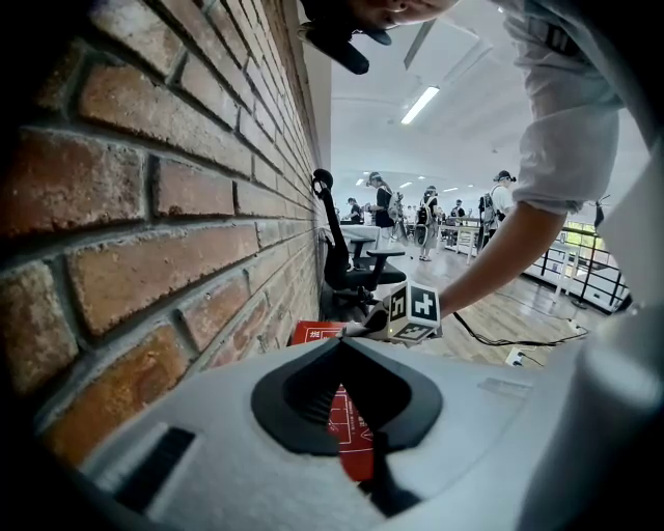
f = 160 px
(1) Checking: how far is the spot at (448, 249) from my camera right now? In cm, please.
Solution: about 431.1 cm
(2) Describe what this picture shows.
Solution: A wide-angle view from a gripper beside a brick wall shows a person's arm reaching toward a black-and-white patterned cube, with an office chair and several people in a bright room behind.
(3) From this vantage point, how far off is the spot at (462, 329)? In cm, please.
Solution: about 106.5 cm
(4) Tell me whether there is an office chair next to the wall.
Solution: Yes, a black office chair stands beside the wall.
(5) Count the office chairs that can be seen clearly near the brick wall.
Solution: One office chair.
